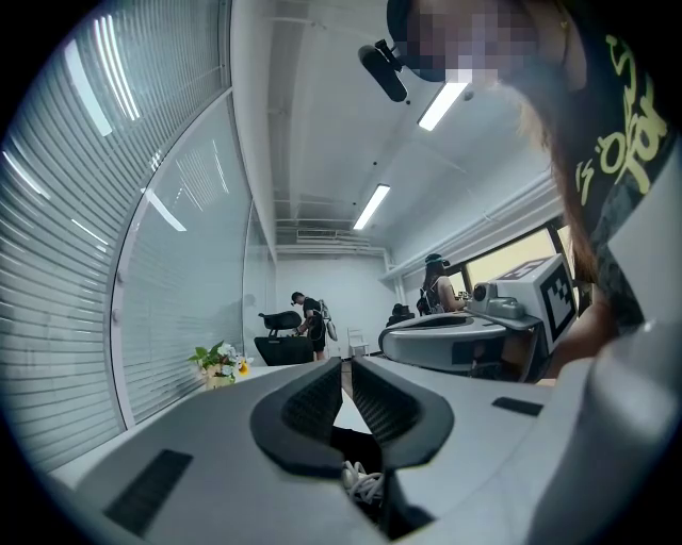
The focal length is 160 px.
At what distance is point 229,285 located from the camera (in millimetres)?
1000

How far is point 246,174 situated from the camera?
122.9 centimetres

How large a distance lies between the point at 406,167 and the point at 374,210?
91.3 centimetres

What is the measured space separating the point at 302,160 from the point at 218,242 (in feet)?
6.83

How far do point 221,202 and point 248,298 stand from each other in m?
0.93

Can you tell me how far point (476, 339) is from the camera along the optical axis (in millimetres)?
89

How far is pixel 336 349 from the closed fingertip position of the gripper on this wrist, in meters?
3.76

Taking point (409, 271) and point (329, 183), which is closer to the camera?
point (329, 183)

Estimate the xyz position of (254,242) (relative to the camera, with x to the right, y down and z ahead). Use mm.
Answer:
(-1039, -374, 1715)

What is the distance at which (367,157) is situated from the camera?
2.21 meters

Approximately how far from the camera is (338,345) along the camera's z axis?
3.51 metres

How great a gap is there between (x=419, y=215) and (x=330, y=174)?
2020mm

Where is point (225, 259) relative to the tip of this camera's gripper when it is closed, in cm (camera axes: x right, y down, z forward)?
(-80.6, -15.4, 83.3)

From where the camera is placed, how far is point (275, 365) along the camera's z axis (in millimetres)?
1104

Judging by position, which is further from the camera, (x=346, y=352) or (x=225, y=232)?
(x=346, y=352)

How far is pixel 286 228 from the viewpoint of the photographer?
3.57 metres

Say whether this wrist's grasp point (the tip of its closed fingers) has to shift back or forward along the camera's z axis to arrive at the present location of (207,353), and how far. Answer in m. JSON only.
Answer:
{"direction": "forward", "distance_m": 0.332}

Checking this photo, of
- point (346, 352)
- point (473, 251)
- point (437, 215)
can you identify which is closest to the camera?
point (473, 251)

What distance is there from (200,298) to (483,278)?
355.1 cm

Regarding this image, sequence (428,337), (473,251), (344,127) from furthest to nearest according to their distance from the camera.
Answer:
1. (473,251)
2. (344,127)
3. (428,337)

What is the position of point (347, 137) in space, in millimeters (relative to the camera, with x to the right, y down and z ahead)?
(71, -1960, 1886)

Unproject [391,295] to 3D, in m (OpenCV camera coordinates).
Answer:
(1.315, 0.581, 4.198)

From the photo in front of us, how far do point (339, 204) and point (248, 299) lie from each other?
2.63 metres

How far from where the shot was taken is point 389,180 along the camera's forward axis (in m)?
2.54

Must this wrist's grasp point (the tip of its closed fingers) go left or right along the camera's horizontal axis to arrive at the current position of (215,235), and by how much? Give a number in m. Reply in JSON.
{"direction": "left", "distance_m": 0.761}

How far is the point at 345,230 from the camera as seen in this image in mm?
3852

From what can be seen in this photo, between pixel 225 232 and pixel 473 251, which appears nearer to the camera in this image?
pixel 225 232
